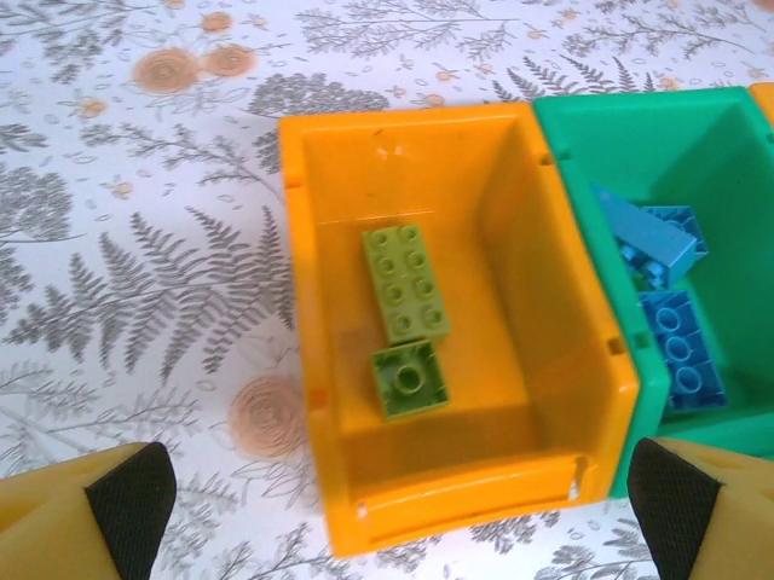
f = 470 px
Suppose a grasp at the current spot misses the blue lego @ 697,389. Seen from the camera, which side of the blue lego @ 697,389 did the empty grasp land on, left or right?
left

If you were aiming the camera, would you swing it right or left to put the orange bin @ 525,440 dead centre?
right

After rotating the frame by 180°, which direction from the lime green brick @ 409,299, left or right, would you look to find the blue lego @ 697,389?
left

